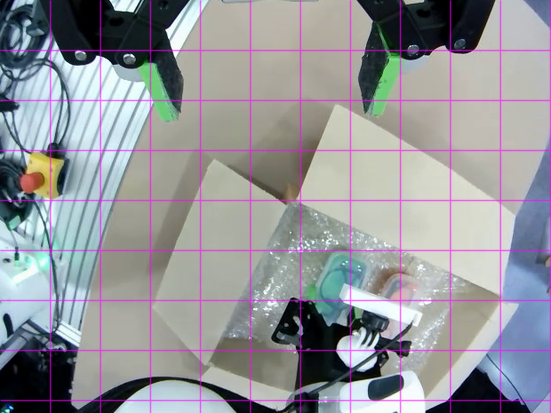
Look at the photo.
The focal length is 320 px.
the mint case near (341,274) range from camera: 409 millimeters
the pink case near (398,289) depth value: 443 millimeters
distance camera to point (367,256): 450 millimeters
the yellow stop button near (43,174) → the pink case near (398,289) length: 672 millimeters
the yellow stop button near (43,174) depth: 522 millimeters
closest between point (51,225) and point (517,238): point (51,225)
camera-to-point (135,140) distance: 568 millimeters
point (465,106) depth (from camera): 407 millimeters
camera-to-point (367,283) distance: 463 millimeters
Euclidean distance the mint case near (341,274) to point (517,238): 1608 millimeters
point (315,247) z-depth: 446 millimeters
